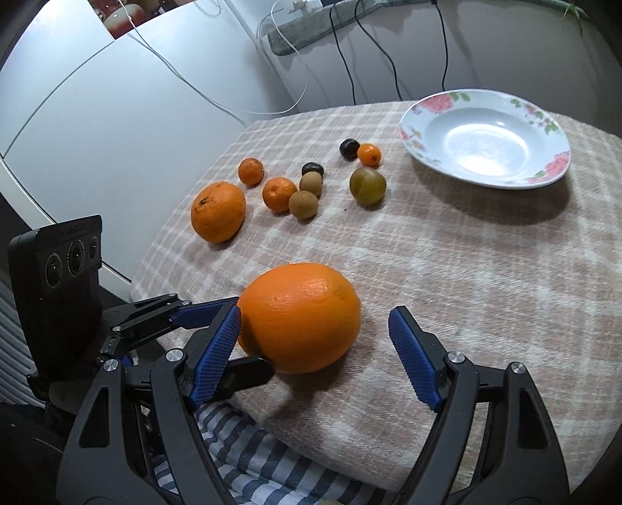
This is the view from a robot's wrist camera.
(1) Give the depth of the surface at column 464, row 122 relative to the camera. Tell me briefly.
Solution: Its depth is about 20.0 cm.
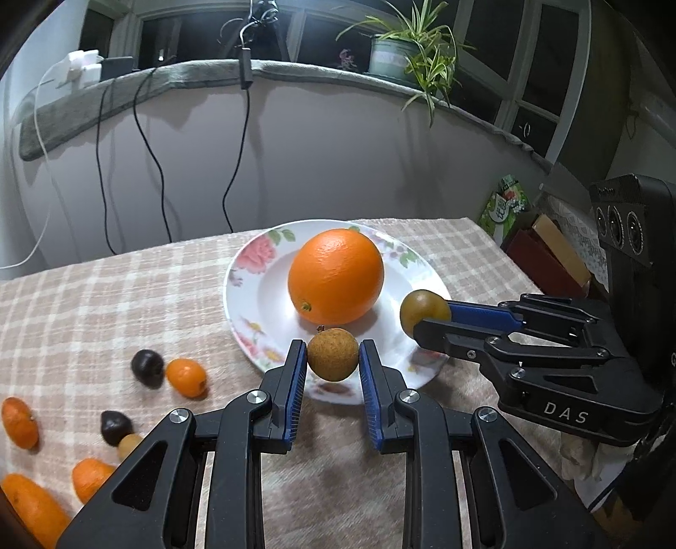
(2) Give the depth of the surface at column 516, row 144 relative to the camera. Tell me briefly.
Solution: Its depth is about 55.2 cm.
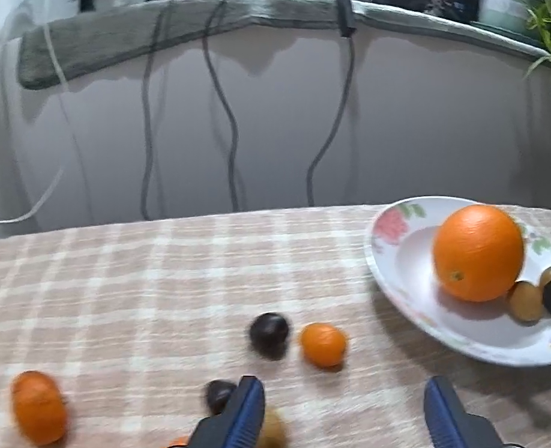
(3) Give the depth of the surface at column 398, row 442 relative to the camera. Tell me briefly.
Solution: Its depth is about 15.4 cm.
